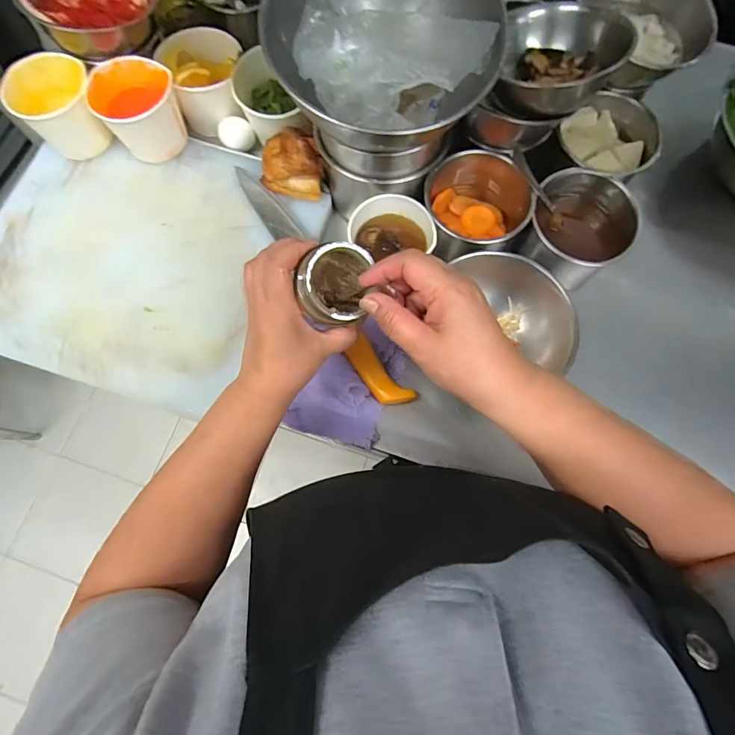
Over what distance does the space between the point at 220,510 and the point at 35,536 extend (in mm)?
1272

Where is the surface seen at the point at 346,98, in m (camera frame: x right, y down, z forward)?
(-0.020, -0.250, 0.394)

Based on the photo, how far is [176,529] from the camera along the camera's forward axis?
323 millimetres

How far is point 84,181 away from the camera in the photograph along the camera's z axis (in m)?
0.551

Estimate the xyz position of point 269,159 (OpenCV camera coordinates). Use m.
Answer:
(-0.120, -0.254, 0.518)

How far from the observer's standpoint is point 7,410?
50.83 inches

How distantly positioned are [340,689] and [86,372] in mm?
449

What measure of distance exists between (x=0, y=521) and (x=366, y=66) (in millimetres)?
1585

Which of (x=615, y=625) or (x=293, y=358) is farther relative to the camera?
(x=293, y=358)

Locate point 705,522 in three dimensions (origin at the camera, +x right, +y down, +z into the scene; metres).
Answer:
(0.222, 0.102, 0.279)

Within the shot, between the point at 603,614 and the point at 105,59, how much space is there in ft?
2.350

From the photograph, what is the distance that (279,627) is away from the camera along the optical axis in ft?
0.658

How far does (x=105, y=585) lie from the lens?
30.1cm

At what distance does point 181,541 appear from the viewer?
32.3cm

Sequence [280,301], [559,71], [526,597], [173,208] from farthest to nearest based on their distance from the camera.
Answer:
[173,208] > [559,71] > [280,301] > [526,597]

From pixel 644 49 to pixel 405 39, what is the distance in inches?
13.86

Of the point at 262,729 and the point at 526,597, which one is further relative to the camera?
the point at 526,597

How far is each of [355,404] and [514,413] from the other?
0.220m

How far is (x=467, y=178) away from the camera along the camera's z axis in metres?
0.507

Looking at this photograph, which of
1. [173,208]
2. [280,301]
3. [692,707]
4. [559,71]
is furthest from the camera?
[173,208]

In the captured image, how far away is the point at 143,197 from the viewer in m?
0.544

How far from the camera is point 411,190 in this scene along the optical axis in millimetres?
504
